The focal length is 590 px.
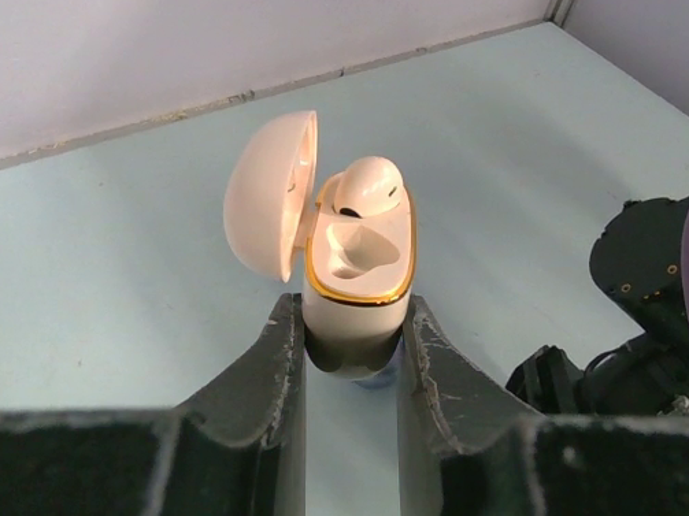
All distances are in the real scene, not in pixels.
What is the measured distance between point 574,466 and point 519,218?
59.3 cm

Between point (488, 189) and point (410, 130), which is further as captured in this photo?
point (410, 130)

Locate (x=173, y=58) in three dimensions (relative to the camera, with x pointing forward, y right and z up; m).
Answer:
(0.595, -0.173, 0.203)

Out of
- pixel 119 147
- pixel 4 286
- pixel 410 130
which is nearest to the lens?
pixel 4 286

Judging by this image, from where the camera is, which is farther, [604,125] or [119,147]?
[604,125]

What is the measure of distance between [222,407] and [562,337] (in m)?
0.48

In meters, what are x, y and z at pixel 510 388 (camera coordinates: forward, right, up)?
(0.393, 0.111, -0.087)

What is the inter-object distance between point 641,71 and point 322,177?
0.58 m

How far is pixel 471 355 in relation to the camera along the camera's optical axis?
48.7cm

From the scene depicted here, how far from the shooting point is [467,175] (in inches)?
24.85

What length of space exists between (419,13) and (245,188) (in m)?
0.72

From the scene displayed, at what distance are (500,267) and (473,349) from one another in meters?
0.10

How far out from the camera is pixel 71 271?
0.48 meters

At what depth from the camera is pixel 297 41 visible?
0.67 meters

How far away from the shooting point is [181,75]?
0.62 meters

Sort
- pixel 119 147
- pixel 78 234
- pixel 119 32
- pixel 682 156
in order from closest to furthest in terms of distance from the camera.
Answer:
pixel 78 234 → pixel 119 32 → pixel 119 147 → pixel 682 156

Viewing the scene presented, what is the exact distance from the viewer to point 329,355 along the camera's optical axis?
5.12 inches

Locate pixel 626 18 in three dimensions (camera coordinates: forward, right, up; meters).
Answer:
(0.849, 0.424, 0.360)

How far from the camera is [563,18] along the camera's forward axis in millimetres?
928

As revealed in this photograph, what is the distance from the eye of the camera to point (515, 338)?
50.4 cm

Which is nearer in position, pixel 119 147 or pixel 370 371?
pixel 370 371

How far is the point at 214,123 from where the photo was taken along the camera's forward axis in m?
0.63

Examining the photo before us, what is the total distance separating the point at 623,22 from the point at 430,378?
94.4cm
